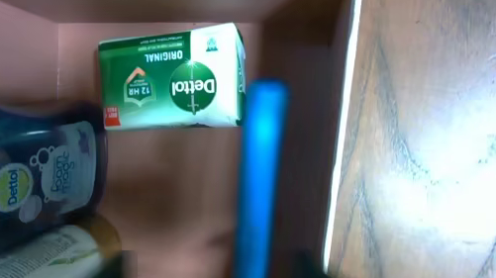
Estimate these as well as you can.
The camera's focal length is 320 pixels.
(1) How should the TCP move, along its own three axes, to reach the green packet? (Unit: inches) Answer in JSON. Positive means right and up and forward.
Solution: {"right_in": -1, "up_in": 1, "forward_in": 4}
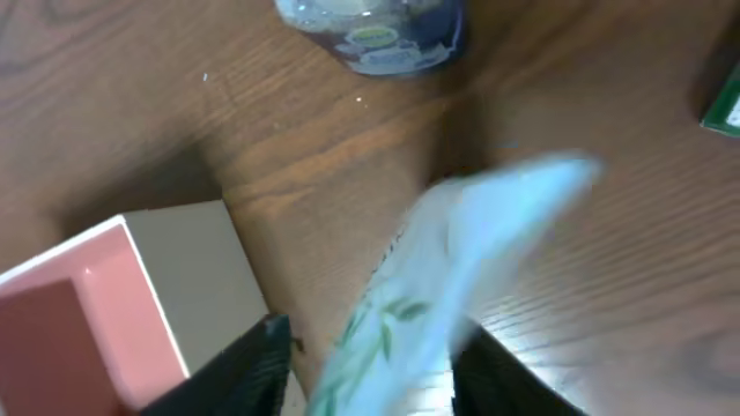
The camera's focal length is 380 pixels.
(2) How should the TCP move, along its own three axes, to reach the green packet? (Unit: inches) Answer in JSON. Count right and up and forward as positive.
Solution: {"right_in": 7, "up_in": 1, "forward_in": 5}
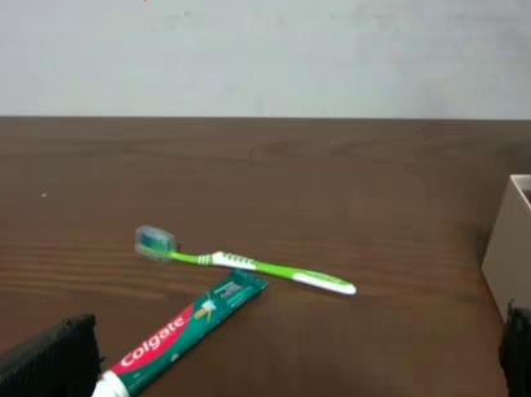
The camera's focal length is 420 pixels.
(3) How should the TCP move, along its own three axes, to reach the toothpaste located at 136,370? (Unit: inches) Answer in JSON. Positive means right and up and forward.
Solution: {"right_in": -4, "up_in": -6, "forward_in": 4}
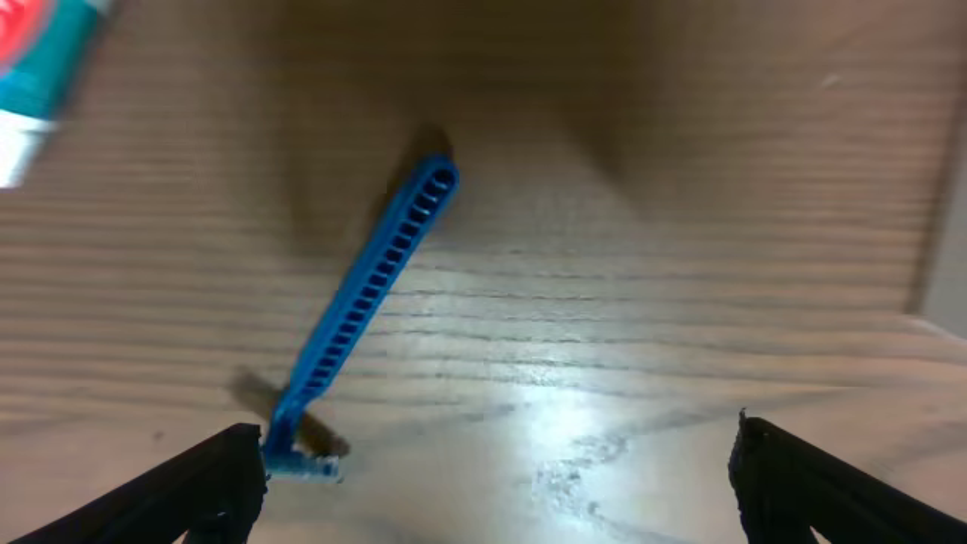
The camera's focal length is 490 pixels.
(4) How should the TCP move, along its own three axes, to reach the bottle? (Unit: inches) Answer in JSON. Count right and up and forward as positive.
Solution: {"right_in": -4, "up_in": 3, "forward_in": 2}
